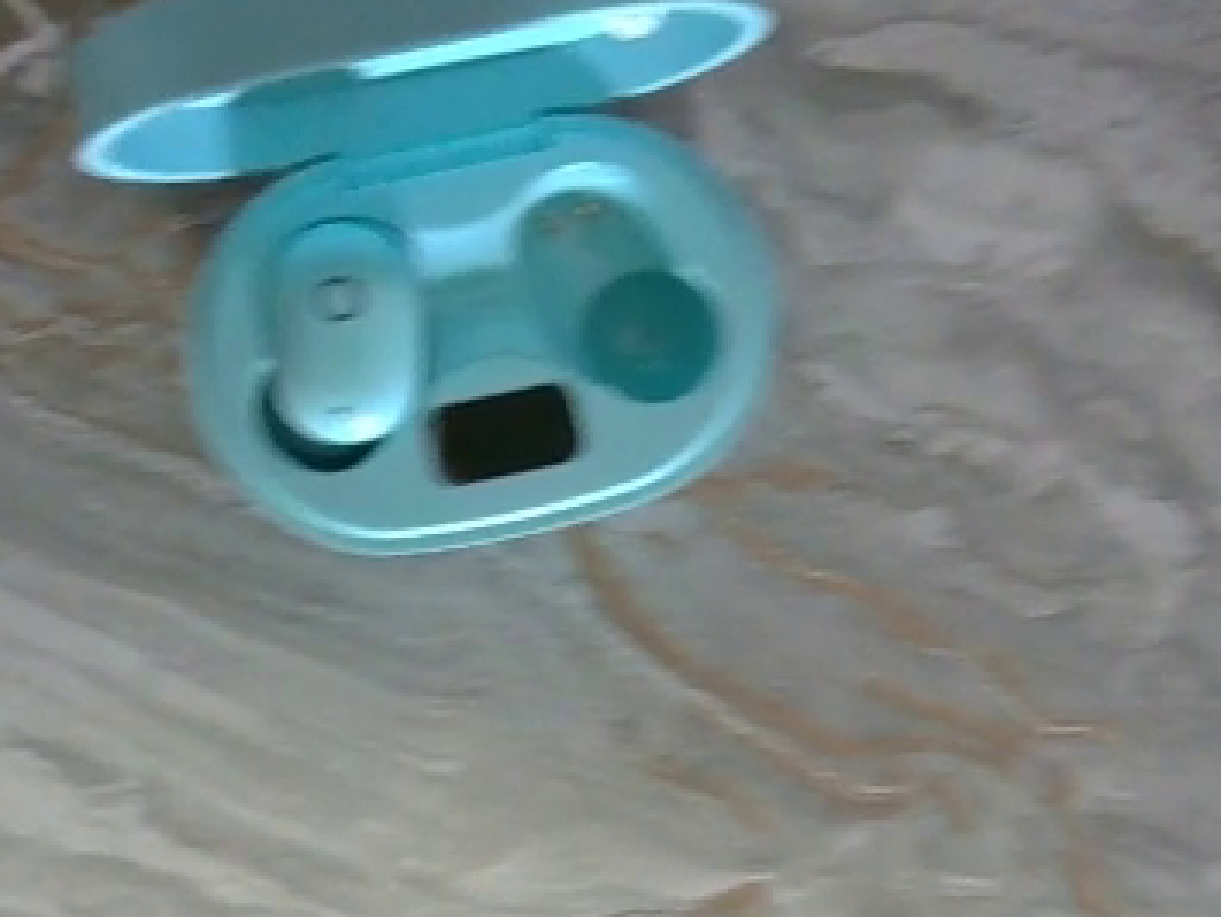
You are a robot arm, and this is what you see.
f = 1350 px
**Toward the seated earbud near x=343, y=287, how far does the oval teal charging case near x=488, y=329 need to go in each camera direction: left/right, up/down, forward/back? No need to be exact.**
Left by 13 mm; up by 3 mm; back by 6 mm.

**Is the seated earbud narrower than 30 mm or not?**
Yes.

